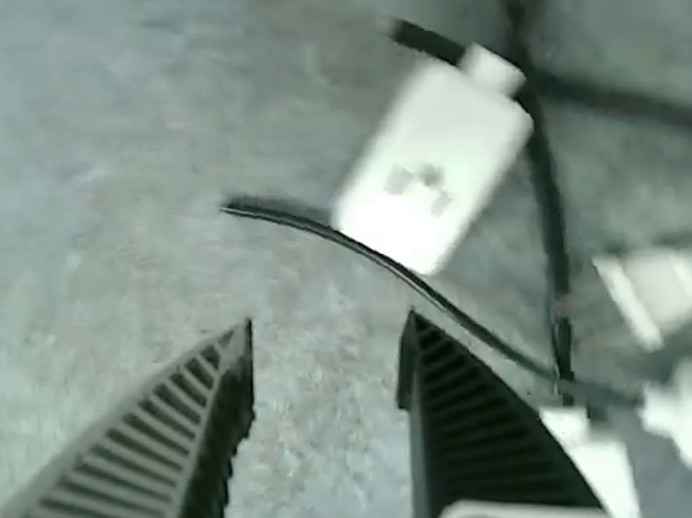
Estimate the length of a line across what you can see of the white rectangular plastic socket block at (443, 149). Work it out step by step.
Physical span ≈ 4.9 cm
Edge pixels: (382, 252), (482, 84)
Span in the image = √((482 − 382)² + (252 − 84)²) = 196 px
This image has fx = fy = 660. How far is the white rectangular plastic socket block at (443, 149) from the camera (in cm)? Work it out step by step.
Depth = focal length × physical span / span in the image = 660 × 4.9 / 196 = 16.5 cm
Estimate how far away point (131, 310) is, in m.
0.223
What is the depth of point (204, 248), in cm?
21.2
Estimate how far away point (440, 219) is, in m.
0.169
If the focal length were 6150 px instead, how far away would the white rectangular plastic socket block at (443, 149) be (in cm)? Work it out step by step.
Depth = focal length × physical span / span in the image = 6150 × 4.9 / 196 = 153.8 cm
